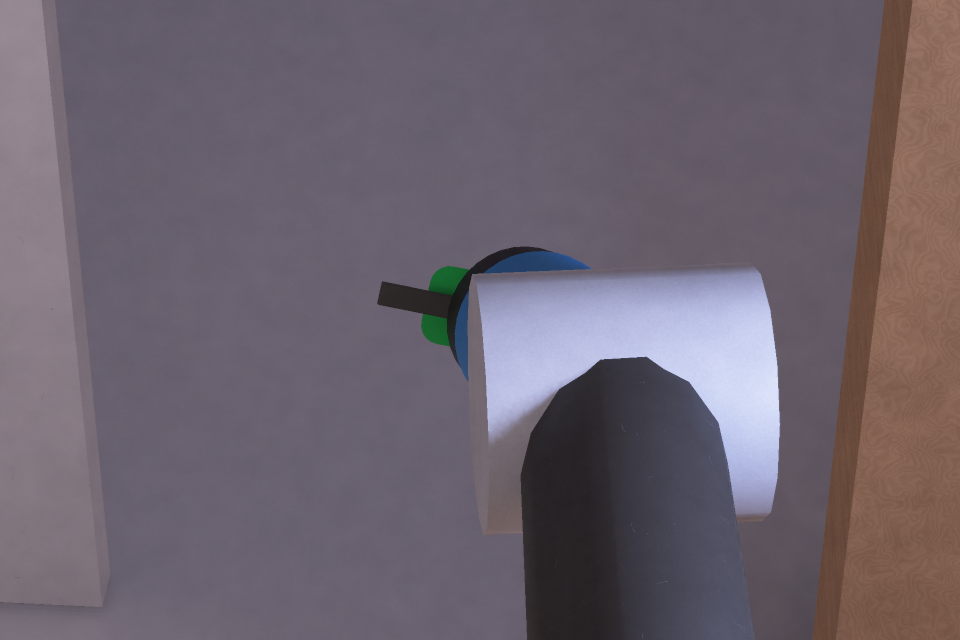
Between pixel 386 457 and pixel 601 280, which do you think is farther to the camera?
pixel 386 457

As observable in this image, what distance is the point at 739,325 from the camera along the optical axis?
0.931 m

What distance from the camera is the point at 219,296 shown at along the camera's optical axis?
2870 mm

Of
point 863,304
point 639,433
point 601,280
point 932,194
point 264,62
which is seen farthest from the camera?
point 264,62

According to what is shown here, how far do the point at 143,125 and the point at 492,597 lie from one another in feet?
2.787

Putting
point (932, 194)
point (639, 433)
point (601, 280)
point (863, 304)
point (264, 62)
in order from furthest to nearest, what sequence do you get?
point (264, 62) → point (863, 304) → point (932, 194) → point (601, 280) → point (639, 433)

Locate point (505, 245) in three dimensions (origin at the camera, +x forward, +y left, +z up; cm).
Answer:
(294.4, -2.7, 7.8)

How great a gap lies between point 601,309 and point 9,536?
5.243 feet

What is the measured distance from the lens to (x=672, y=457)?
34.51 inches

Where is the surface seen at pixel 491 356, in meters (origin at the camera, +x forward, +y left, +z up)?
(0.922, -0.004, -0.012)

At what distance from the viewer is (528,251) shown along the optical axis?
111.6 cm

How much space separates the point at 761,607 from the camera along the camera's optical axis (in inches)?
98.92

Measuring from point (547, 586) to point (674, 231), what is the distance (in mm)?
2142

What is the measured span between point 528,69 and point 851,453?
4.952 ft

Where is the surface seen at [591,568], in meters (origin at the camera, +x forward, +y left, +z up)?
(0.829, -0.033, -0.073)

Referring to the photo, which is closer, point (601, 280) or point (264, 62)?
point (601, 280)

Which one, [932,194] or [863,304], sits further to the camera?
[863,304]

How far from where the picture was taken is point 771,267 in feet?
9.573

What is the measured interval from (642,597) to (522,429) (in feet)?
0.402

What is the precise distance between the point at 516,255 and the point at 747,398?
194 mm

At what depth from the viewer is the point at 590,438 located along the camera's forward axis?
2.909 feet

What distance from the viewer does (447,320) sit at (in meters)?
1.129

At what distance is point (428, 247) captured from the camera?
115.76 inches
